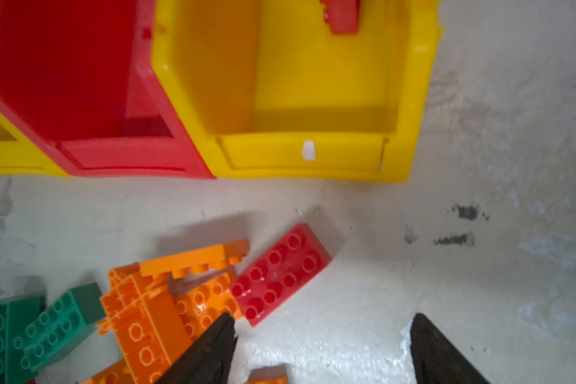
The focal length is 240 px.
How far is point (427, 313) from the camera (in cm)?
15.0
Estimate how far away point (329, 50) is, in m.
0.17
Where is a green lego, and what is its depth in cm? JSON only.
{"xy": [63, 326], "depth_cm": 17.9}
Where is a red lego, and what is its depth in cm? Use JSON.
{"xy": [281, 272], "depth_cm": 15.3}
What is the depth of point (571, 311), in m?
0.14
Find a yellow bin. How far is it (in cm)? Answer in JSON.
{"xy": [292, 100], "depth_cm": 17.2}
